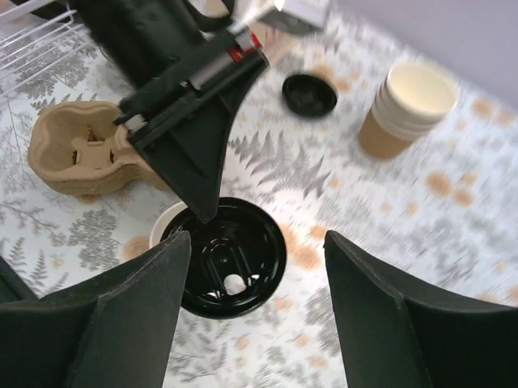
- Jaw opening for the lid at <310, 97>? No need to be exact.
- I'd put it at 3 inches.
- From where this photo was taken, how far away is the lid at <310, 97>? No need to be exact.
- Depth: 20 inches.
- Using depth, how far is the brown pulp cup tray at <82, 155> from the lid at <310, 97>? No need to be exact.
- Around 14 inches, point to point.
